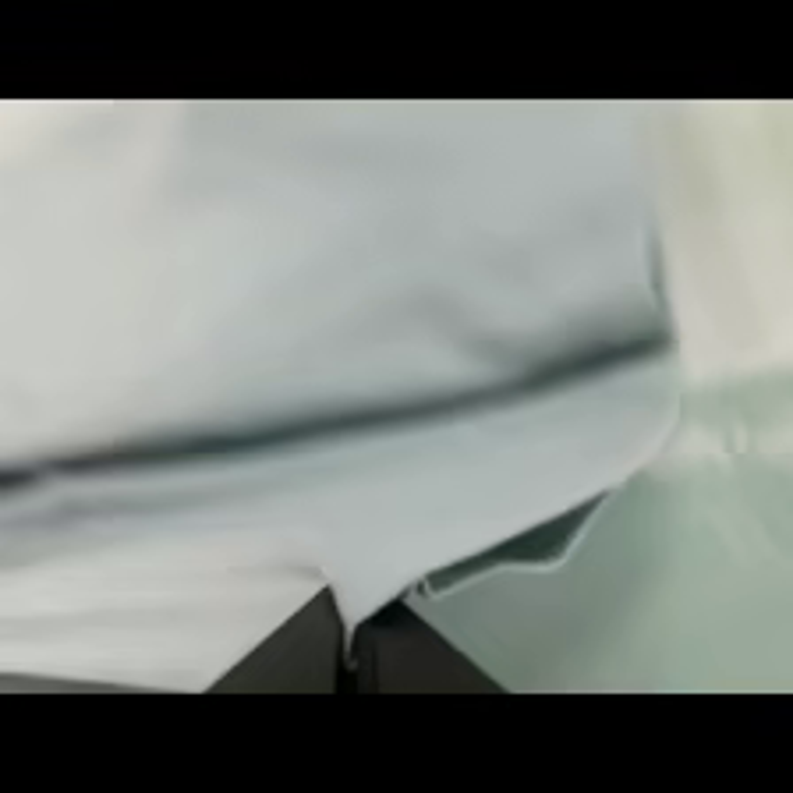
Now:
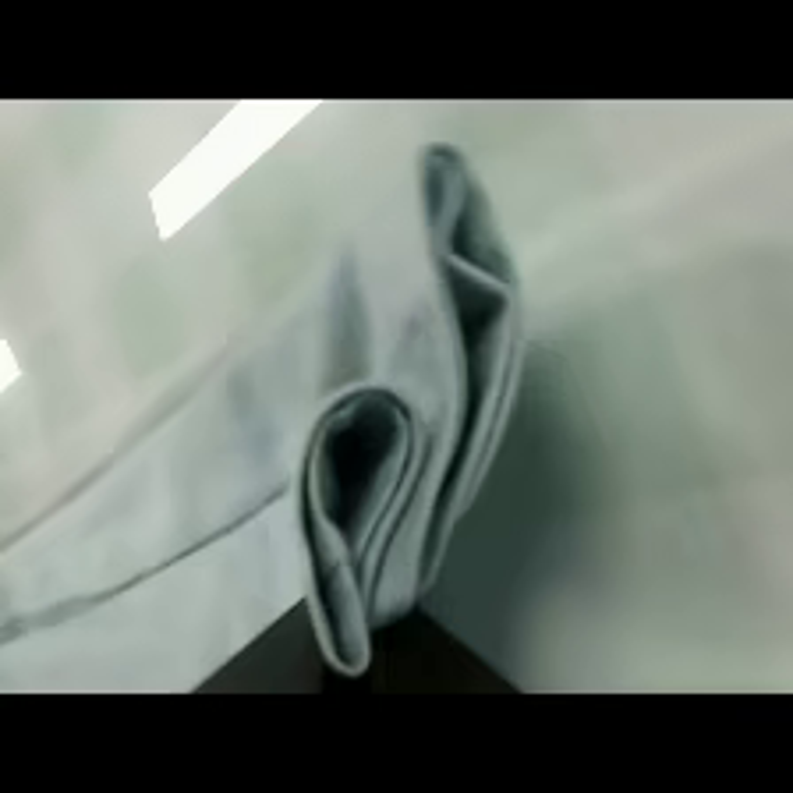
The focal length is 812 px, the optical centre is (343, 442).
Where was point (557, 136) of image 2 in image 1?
out of view
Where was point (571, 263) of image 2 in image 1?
out of view
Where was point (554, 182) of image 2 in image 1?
out of view
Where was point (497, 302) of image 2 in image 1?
out of view
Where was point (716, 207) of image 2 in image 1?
out of view
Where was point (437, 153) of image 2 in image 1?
out of view
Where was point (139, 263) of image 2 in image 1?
out of view
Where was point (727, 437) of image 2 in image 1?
out of view
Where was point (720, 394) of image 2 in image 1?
out of view
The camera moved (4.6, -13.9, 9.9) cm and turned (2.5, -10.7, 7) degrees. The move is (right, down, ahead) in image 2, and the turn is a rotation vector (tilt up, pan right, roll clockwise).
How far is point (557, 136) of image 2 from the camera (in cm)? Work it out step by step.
Same point in image 1: out of view, so can't triangulate
Depth ≈ 15.8 cm
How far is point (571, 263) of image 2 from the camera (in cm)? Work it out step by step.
Same point in image 1: out of view, so can't triangulate
Depth ≈ 16.0 cm
